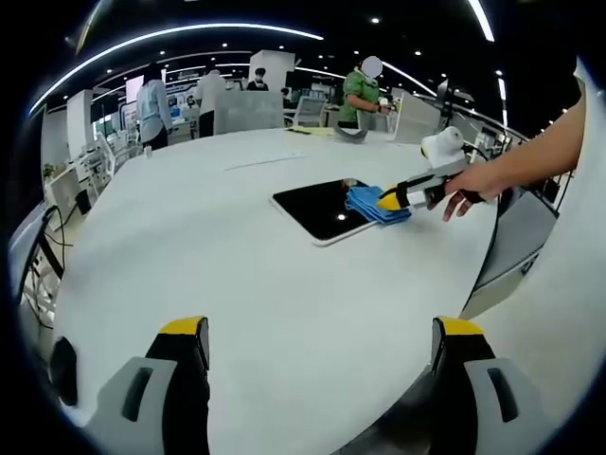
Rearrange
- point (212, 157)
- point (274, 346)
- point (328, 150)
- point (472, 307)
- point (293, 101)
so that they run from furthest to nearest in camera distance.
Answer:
point (293, 101) → point (328, 150) → point (212, 157) → point (472, 307) → point (274, 346)

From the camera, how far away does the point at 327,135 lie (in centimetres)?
101.8

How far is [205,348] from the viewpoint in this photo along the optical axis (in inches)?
3.33

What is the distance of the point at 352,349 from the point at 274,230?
207mm

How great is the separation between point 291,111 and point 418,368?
3.449m

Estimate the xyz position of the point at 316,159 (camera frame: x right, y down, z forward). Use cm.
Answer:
(1.0, -23.0, 61.7)

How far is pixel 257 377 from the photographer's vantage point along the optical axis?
0.461 feet

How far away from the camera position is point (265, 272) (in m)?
0.243

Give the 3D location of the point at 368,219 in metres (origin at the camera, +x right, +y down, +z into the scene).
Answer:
(0.100, -0.022, 0.352)

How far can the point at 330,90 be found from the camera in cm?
490.5

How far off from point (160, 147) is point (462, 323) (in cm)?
283.9

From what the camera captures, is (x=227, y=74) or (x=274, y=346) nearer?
(x=274, y=346)

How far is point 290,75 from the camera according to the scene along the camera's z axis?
357.0 centimetres

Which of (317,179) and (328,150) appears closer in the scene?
(317,179)

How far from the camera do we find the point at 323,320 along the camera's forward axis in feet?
0.647

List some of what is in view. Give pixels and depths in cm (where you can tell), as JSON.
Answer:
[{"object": "folded blue cleaning cloth", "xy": [372, 204], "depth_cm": 37.1}, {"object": "dark rectangular mirror", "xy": [322, 209]}, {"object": "white table", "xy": [237, 275], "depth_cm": 23.4}]

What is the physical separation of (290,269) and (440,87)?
8.641ft

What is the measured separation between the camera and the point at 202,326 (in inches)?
3.50
